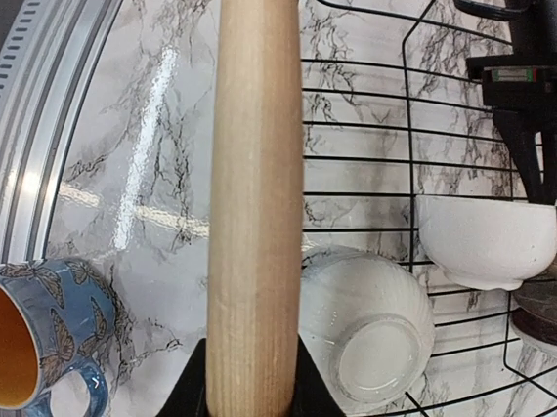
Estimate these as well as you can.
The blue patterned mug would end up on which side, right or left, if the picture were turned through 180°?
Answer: Right
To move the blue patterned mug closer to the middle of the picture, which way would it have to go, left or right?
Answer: Right
